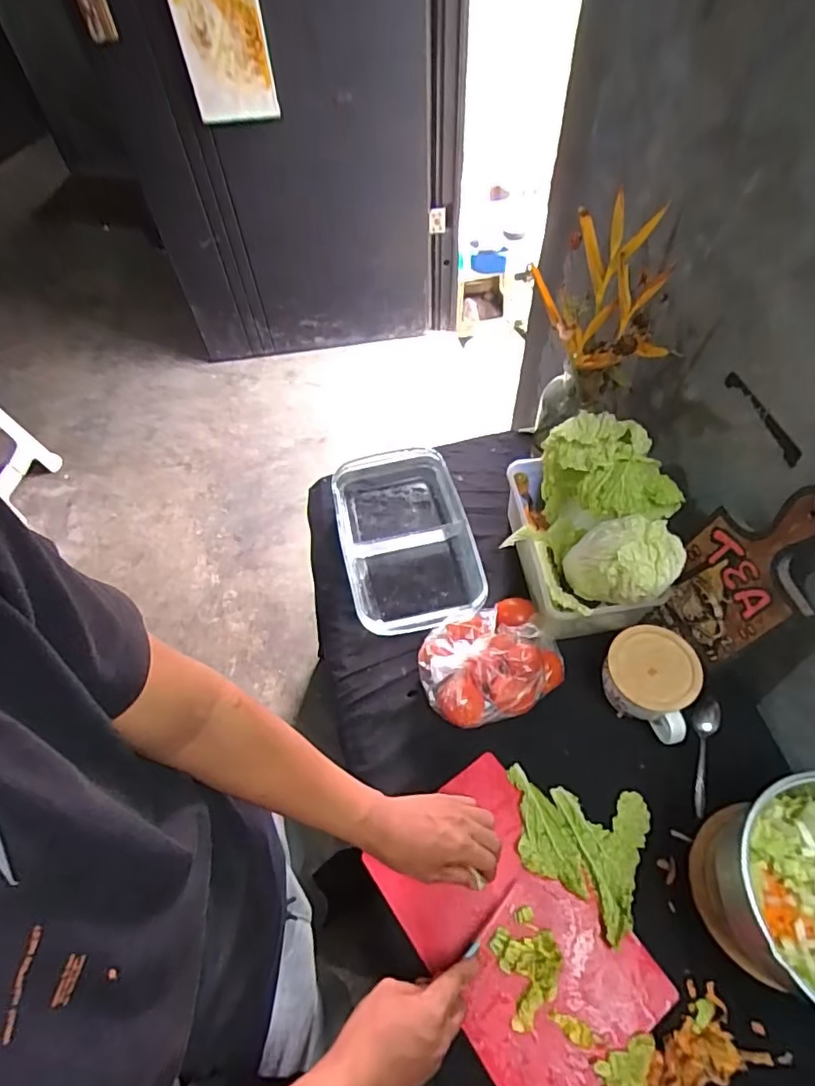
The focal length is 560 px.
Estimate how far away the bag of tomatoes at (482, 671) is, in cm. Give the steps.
Endpoints: (425, 694), (554, 643)
True span ≈ 17.0 cm
Apparent span = √((554 - 425)² + (694 - 643)²) = 139 px
Distance from the camera = focal length · true span / apparent span = 560 · 17.0 / 139 = 68.5 cm
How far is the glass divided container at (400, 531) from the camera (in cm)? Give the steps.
Endpoints: (383, 452), (426, 631)
True span ≈ 26.7 cm
Apparent span = √((426 - 383)² + (631 - 452)²) = 184 px
Distance from the camera = focal length · true span / apparent span = 560 · 26.7 / 184 = 81.3 cm
